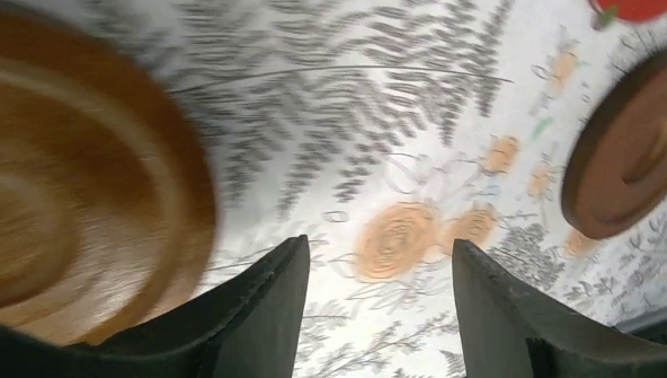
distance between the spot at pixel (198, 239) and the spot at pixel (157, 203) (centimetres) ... 1.9
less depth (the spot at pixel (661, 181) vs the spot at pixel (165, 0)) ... spot at pixel (165, 0)
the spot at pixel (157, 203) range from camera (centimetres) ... 13.3
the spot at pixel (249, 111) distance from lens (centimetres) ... 13.8
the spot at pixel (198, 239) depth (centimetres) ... 14.7
